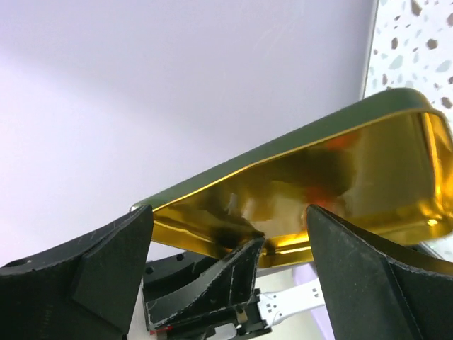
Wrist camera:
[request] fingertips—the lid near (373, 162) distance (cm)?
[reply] ~8.4cm.
